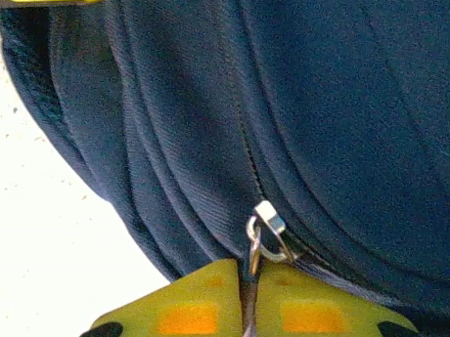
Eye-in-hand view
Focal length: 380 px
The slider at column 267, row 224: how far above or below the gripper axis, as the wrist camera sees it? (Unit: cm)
up: 1.9 centimetres
